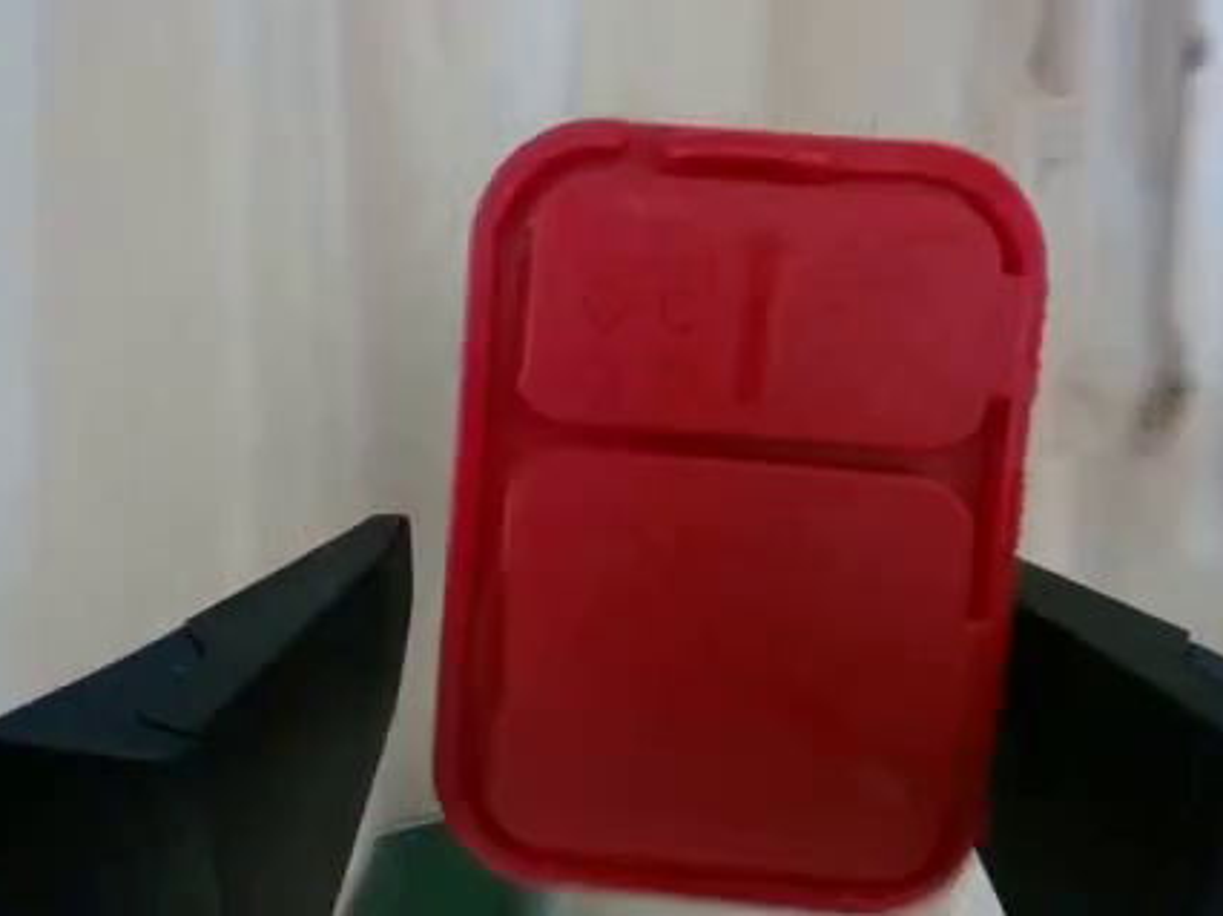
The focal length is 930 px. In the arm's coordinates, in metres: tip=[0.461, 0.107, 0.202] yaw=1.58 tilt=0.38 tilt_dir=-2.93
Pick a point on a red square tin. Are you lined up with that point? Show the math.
Red square tin: pixel (739, 509)
Going straight down, the gripper lands at: (630, 571)
Error right in the picture: about 0.010 m
Error up in the picture: about 0.009 m
Picture right, in the arm's axes = (cos(yaw), sin(yaw)) = (cos(1.58), sin(1.58)) = (-0.009, 1.000)
Picture up, in the arm's axes = (-sin(yaw), cos(yaw)) = (-1.000, -0.009)
Move = error right * picture right + error up * picture up = 0.010 * (-0.009, 1.000) + 0.009 * (-1.000, -0.009) = (-0.009, 0.010) m
Goal = tip + move = (0.461, 0.107) + (-0.009, 0.010) = (0.452, 0.117) m
Length of the move = sqrt((-0.009)^2 + 0.010^2) = 0.013 m
Lined up (within 0.02 m)? 0.013 < 0.02, so yes
